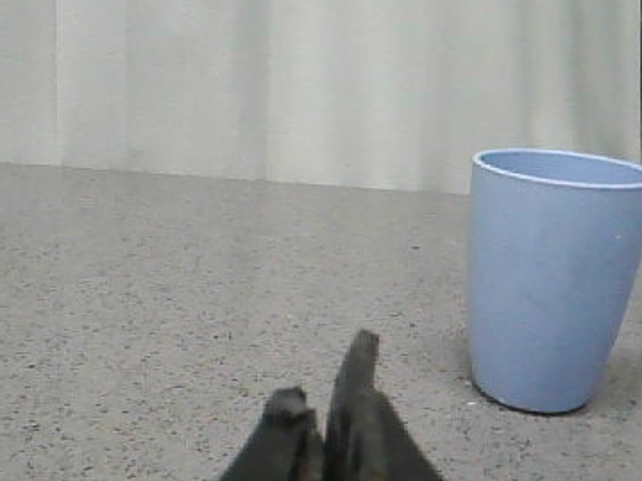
| the blue cup camera range (centimeters) | 35 |
| the blue cup width across (centimeters) | 7 |
| the blue cup maximum length (centimeters) | 12 |
